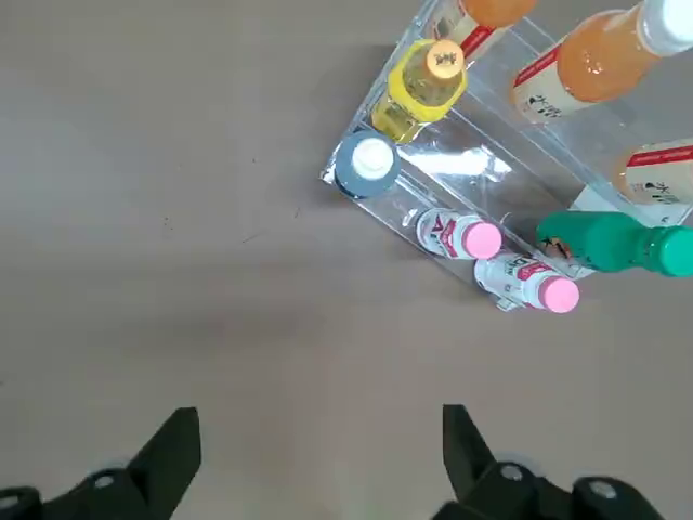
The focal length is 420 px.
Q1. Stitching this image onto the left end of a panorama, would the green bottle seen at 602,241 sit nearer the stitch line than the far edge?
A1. Yes

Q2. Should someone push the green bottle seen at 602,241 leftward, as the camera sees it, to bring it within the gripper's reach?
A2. Yes

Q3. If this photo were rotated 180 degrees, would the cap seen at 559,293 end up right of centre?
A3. No

